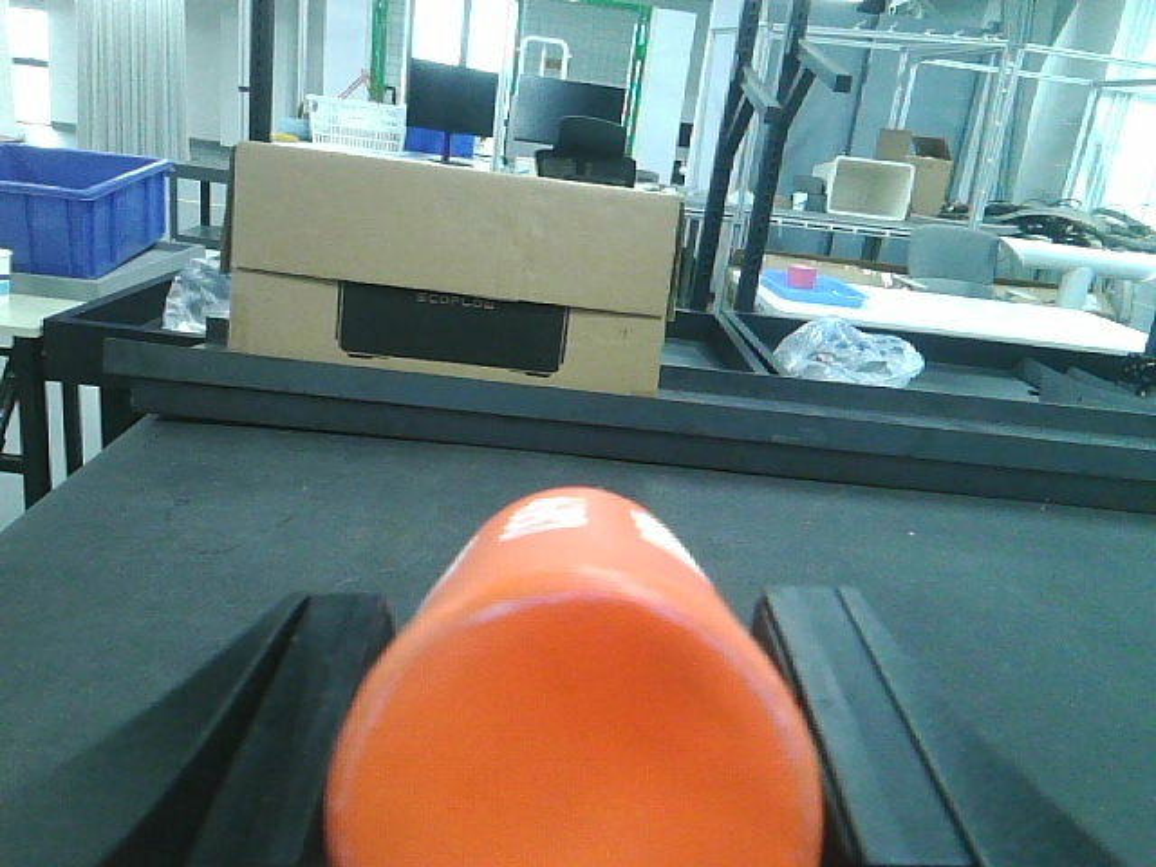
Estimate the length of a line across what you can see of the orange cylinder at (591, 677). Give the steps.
Real size ≈ 3.8 cm
Edge pixels: (367, 677), (777, 677)
Apparent size = 777 - 367 = 410 px
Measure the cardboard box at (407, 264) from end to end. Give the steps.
Real size ≈ 44.6 cm
Edge pixels: (234, 246), (668, 293)
Apparent size = √((668 - 234)² + (293 - 246)²) = 437 px
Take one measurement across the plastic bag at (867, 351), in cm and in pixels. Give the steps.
Real size ≈ 26.2 cm
Edge pixels: (778, 343), (922, 357)
Apparent size = √((922 - 778)² + (357 - 343)²) = 145 px
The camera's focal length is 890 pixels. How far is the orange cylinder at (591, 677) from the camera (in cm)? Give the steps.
Distance from the camera = focal length × real size / apparent size = 890 × 3.8 / 410 = 8.2 cm
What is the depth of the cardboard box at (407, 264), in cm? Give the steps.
Distance from the camera = focal length × real size / apparent size = 890 × 44.6 / 437 = 90.8 cm
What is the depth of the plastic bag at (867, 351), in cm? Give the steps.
Distance from the camera = focal length × real size / apparent size = 890 × 26.2 / 145 = 160.8 cm
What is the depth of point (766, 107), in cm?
151.4
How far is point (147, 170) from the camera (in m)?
1.594
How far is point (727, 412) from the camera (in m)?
0.949
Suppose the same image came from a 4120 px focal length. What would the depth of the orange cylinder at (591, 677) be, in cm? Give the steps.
Distance from the camera = focal length × real size / apparent size = 4120 × 3.8 / 410 = 38.2 cm
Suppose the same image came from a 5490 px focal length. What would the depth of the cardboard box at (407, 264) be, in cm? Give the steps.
Distance from the camera = focal length × real size / apparent size = 5490 × 44.6 / 437 = 560.3 cm
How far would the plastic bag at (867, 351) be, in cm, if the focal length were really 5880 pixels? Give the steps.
Distance from the camera = focal length × real size / apparent size = 5880 × 26.2 / 145 = 1062.5 cm
